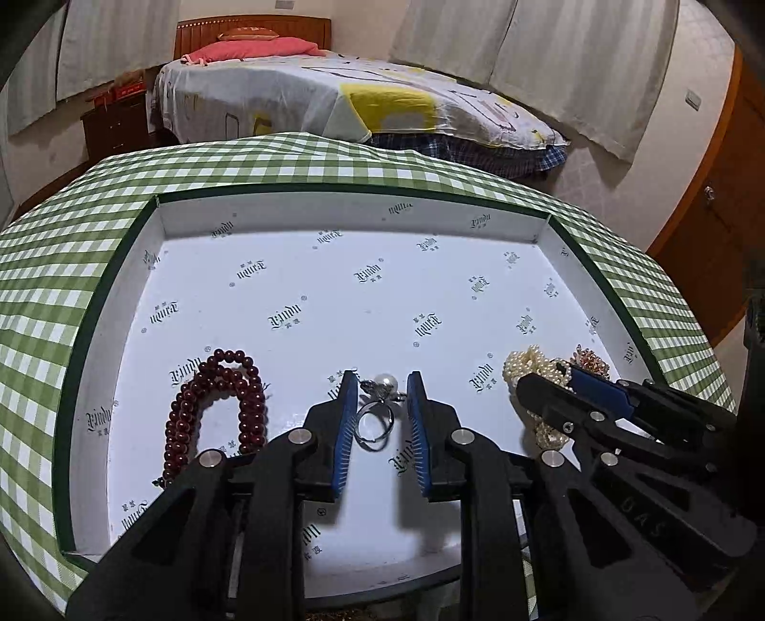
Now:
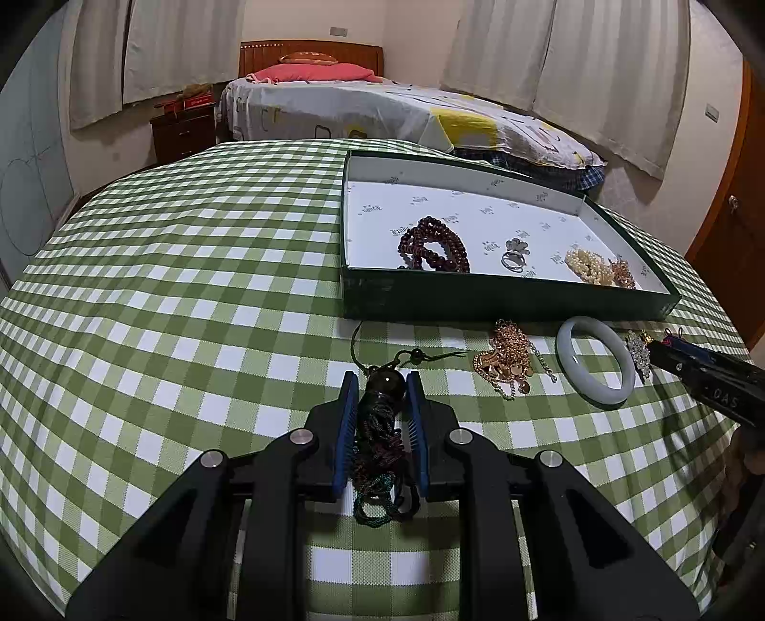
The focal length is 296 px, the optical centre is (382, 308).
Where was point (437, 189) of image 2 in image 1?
[293, 234]
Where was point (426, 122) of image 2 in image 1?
[333, 103]
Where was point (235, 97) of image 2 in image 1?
[166, 82]
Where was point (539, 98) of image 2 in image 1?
[497, 71]
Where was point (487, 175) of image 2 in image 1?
[382, 198]
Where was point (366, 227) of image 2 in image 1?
[142, 363]
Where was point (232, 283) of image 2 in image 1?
[31, 466]
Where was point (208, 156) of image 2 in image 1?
[66, 197]
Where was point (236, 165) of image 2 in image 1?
[77, 214]
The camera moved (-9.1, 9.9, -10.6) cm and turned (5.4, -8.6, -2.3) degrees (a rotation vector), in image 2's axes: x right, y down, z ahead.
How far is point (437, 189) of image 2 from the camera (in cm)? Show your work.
In image 1: (293, 234)
Lens distortion: too large to triangulate
Depth ~ 30.9 cm
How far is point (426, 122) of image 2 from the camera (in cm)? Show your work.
In image 1: (333, 103)
Lens distortion: too large to triangulate
Depth ~ 49.2 cm
